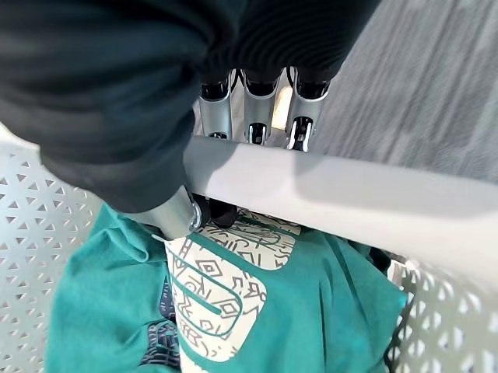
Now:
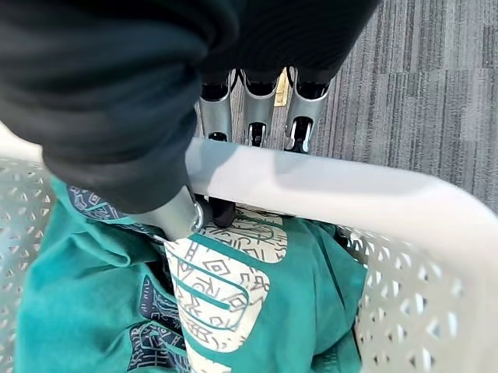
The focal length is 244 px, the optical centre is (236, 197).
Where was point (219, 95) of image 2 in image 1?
on the gripper
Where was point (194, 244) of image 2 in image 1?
moved
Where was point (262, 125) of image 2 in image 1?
on the gripper
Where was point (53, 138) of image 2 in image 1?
on the gripper
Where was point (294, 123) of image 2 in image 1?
on the gripper
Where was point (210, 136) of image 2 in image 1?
on the gripper
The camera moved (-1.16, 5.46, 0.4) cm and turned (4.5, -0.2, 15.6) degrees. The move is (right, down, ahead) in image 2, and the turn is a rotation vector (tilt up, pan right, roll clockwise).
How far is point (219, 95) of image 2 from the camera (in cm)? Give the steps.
Same point in image 1: it moves with the camera, so can't triangulate
Estimated depth ~ 11.3 cm
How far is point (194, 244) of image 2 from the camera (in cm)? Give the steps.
Same point in image 1: it moved, so can't triangulate
Estimated depth ~ 10.3 cm
